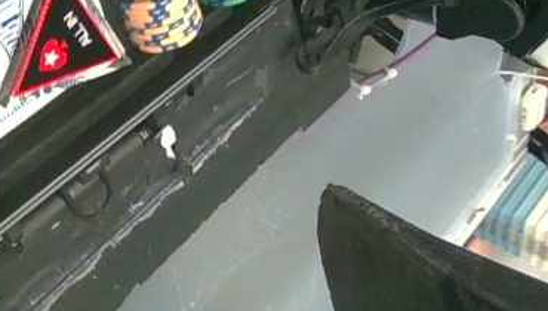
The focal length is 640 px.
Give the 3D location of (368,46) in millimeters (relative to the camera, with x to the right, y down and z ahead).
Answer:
(75, -90, 548)

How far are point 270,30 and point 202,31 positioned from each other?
0.12 metres

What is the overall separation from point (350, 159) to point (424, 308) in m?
0.52

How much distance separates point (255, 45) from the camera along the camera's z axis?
437mm

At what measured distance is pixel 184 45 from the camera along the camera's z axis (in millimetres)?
324

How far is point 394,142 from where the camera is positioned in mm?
675

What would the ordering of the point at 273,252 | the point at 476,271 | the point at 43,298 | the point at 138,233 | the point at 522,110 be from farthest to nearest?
1. the point at 522,110
2. the point at 273,252
3. the point at 138,233
4. the point at 43,298
5. the point at 476,271

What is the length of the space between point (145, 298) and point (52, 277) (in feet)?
0.30

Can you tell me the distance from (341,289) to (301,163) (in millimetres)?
406

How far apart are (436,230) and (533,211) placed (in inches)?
53.79

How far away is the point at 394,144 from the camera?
2.223 feet

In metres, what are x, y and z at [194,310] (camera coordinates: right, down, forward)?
(-0.062, 0.119, 0.500)

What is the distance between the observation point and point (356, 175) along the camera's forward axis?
633 millimetres

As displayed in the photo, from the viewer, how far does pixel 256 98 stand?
1.509ft

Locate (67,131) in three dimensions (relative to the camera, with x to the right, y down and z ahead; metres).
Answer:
(-0.094, -0.011, 0.282)

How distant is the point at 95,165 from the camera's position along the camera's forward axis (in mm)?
330

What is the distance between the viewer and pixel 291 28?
46.1 cm

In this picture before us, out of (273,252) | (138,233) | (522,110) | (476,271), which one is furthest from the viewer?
(522,110)

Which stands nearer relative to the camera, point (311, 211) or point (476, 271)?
point (476, 271)

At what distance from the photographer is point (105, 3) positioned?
0.29 meters

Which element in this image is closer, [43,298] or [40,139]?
[40,139]

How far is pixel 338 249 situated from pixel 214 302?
0.40 meters

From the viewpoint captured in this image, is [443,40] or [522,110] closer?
[443,40]
